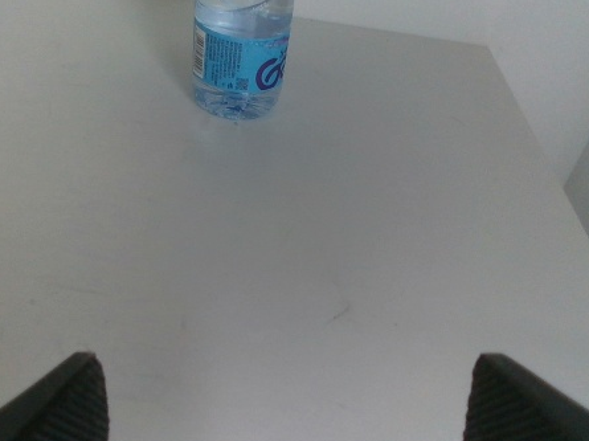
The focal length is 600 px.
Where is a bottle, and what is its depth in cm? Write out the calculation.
Pixel: (242, 21)
Edges: (193, 56), (285, 56)
Size in pixels = 285 - 193 = 92 px
Actual size ≈ 6.1 cm
Depth = focal length × actual size / size in pixels = 600 × 6.1 / 92 = 39.8 cm
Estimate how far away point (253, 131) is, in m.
0.43
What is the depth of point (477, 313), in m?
0.31
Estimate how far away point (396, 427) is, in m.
0.25
